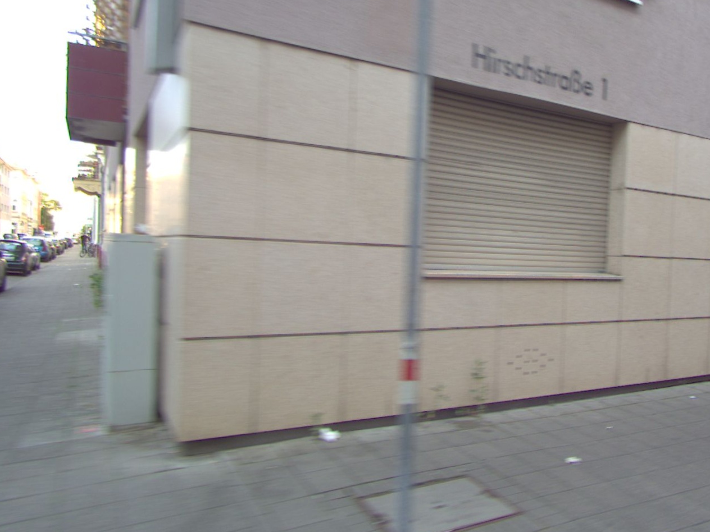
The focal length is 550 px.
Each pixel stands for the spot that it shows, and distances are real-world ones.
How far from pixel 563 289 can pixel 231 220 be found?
10.5ft

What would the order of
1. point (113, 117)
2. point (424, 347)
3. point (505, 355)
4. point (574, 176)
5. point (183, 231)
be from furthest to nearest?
point (113, 117), point (574, 176), point (505, 355), point (424, 347), point (183, 231)

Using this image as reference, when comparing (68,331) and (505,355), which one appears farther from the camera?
(68,331)

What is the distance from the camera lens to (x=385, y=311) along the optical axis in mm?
4425

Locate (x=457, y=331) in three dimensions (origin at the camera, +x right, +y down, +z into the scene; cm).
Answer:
(89, 55, 475)

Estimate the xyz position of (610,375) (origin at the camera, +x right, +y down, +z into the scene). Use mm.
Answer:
(2667, 1094, 5533)

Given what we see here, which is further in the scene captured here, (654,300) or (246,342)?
(654,300)

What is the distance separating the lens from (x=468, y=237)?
16.5 feet

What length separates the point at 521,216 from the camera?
17.2 ft

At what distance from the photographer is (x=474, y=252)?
199 inches

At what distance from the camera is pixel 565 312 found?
17.1 ft

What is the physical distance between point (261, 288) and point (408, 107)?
200 cm

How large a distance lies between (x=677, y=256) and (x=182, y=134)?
532cm

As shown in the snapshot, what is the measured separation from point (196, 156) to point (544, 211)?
11.0ft

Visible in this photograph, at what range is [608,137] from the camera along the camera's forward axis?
5654mm

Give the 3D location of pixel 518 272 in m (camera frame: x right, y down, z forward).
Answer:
(1.60, 0.06, 5.27)

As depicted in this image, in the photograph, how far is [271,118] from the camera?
3942 mm

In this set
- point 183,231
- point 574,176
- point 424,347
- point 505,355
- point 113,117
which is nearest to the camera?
point 183,231

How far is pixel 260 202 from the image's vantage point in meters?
3.98

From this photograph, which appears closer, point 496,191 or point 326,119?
point 326,119

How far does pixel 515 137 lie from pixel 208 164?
2.93 m

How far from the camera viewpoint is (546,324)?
16.9 ft

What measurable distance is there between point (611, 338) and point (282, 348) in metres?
3.54
